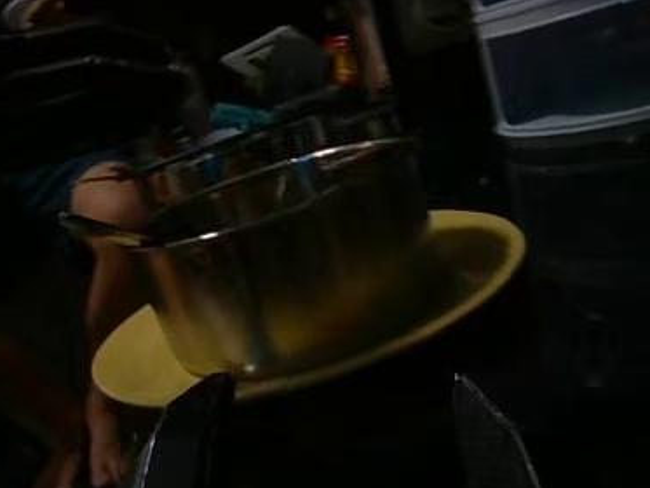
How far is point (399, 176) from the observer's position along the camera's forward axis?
0.29 meters

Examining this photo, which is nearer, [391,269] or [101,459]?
[391,269]

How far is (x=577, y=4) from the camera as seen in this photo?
51.9 centimetres

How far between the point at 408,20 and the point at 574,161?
0.40 m

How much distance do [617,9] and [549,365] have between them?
36.0 centimetres

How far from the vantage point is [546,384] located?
0.756ft

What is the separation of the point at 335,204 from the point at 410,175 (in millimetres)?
47

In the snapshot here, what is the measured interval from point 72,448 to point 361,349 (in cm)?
107.1

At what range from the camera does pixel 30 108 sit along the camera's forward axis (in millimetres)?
245

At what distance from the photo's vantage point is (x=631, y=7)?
1.667 feet

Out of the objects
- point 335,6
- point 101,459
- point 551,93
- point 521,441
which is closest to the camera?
point 521,441

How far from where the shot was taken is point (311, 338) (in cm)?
27.4

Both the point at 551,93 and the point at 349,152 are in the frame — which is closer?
the point at 349,152

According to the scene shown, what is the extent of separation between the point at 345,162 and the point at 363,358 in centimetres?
10.7

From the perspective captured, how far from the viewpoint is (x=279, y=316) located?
0.27 metres

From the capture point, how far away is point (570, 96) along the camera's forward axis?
0.56 metres

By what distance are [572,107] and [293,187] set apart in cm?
32.0

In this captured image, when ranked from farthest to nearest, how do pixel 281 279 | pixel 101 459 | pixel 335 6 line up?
pixel 101 459 → pixel 335 6 → pixel 281 279

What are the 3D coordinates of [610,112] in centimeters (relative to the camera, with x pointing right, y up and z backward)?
(21.0, 9.6, -54.1)

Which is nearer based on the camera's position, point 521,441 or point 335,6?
point 521,441

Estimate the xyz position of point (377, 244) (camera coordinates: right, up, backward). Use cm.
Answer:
(2.0, 0.0, -27.9)

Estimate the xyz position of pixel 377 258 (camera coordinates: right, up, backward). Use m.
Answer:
(0.020, -0.005, -0.279)

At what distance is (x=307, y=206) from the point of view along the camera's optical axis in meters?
0.26
